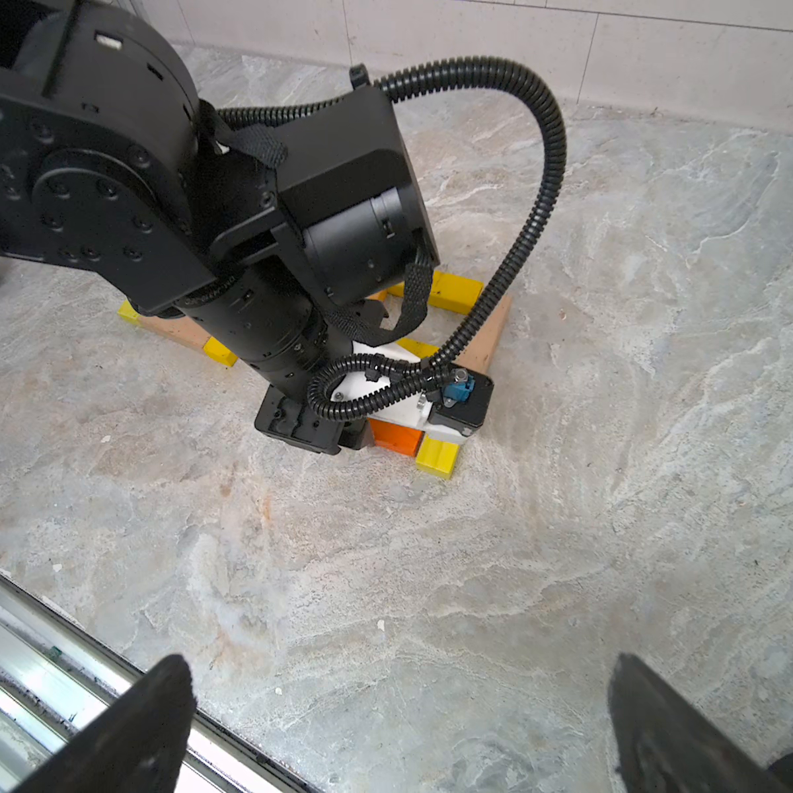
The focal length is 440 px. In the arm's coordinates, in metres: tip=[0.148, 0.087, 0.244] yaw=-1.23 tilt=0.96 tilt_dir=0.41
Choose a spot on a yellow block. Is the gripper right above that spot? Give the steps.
Yellow block: at (436, 455)
Where the gripper would land: (432, 677)
Error right in the picture ~ 0.009 m
Error up in the picture ~ 0.144 m
Picture right, in the arm's axes = (cos(yaw), sin(yaw)) = (cos(-1.23), sin(-1.23)) = (0.334, -0.942)
Picture up, in the arm's axes = (-sin(yaw), cos(yaw)) = (0.942, 0.334)
Move = error right * picture right + error up * picture up = 0.009 * (0.334, -0.942) + 0.144 * (0.942, 0.334) = (0.139, 0.040) m
Goal = tip + move = (0.148, 0.087) + (0.139, 0.040) = (0.287, 0.127) m
Distance to move = sqrt(0.139**2 + 0.040**2) = 0.145 m
Lined up (within 0.02 m)? 0.145 >= 0.02, so no
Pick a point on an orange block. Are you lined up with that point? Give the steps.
Orange block: at (388, 439)
Where the gripper would land: (432, 677)
Error right in the picture ~ -0.031 m
Error up in the picture ~ 0.162 m
Picture right, in the arm's axes = (cos(yaw), sin(yaw)) = (cos(-1.23), sin(-1.23)) = (0.334, -0.942)
Picture up, in the arm's axes = (-sin(yaw), cos(yaw)) = (0.942, 0.334)
Move = error right * picture right + error up * picture up = -0.031 * (0.334, -0.942) + 0.162 * (0.942, 0.334) = (0.142, 0.083) m
Goal = tip + move = (0.148, 0.087) + (0.142, 0.083) = (0.290, 0.170) m
Distance to move = sqrt(0.142**2 + 0.083**2) = 0.164 m
Lined up (within 0.02 m)? 0.164 >= 0.02, so no
